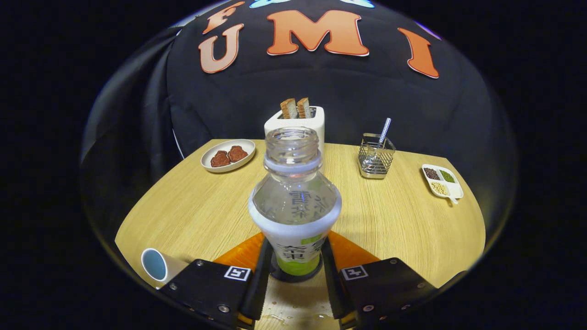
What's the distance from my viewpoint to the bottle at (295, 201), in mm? 77 mm
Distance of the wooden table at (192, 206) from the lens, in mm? 285 mm
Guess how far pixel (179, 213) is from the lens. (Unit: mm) 260 mm
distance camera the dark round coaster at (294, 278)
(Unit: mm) 150 mm
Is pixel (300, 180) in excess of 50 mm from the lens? Yes
